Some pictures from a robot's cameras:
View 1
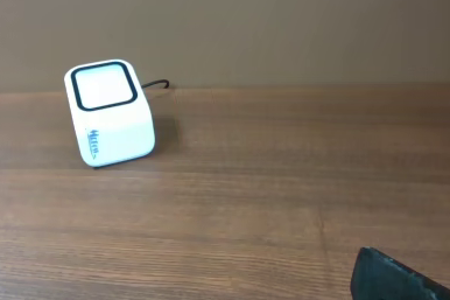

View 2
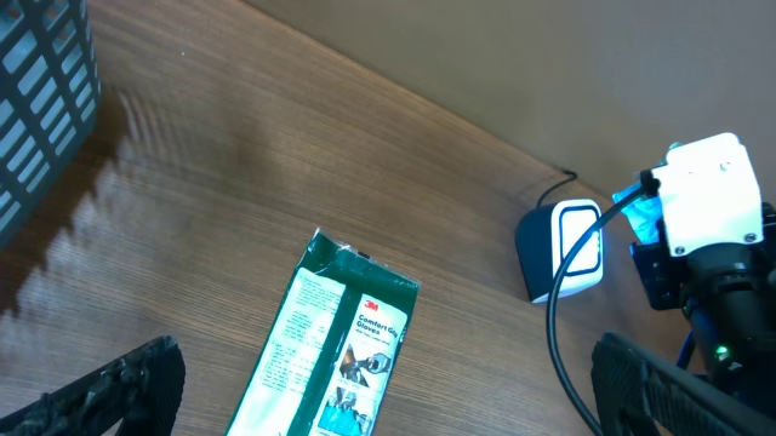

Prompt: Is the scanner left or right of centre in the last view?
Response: right

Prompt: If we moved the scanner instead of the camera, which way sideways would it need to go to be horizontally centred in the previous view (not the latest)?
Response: right

